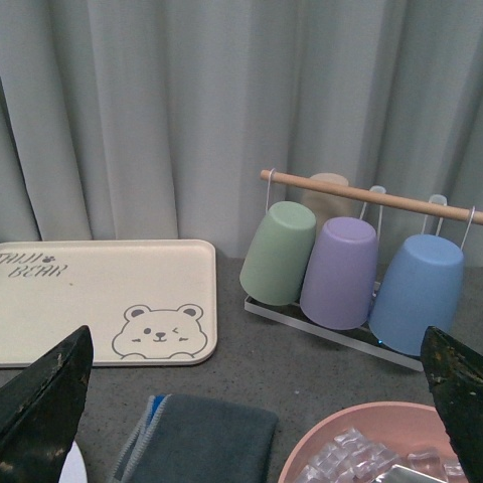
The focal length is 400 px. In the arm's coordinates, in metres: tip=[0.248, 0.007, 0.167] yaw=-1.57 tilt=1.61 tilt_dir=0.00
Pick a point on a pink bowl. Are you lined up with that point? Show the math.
Pink bowl: at (376, 448)
Going straight down, the gripper lands: below the image
Offset right in the image: about 0.105 m
Offset up in the image: about 0.114 m
Image right, in the arm's axes = (cos(yaw), sin(yaw)) = (cos(-1.57), sin(-1.57)) = (0.001, -1.000)
Image up, in the arm's axes = (-sin(yaw), cos(yaw)) = (1.000, 0.001)
Move = offset right * image right + offset up * image up = 0.105 * (0.001, -1.000) + 0.114 * (1.000, 0.001) = (0.114, -0.105) m
Goal = tip + move = (0.248, 0.007) + (0.114, -0.105) = (0.362, -0.098) m
Length of the move = sqrt(0.114^2 + (-0.105)^2) = 0.155 m
Lined up (within 0.02 m)? 0.155 >= 0.02, so no
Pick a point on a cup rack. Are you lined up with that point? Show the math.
Cup rack: at (344, 337)
Going straight down, the gripper lands: below the image
Offset right in the image: about 0.137 m
Offset up in the image: about 0.296 m
Image right, in the arm's axes = (cos(yaw), sin(yaw)) = (cos(-1.57), sin(-1.57)) = (0.001, -1.000)
Image up, in the arm's axes = (-sin(yaw), cos(yaw)) = (1.000, 0.001)
Move = offset right * image right + offset up * image up = 0.137 * (0.001, -1.000) + 0.296 * (1.000, 0.001) = (0.296, -0.137) m
Goal = tip + move = (0.248, 0.007) + (0.296, -0.137) = (0.544, -0.130) m
Length of the move = sqrt(0.296^2 + (-0.137)^2) = 0.326 m
Lined up (within 0.02 m)? 0.326 >= 0.02, so no
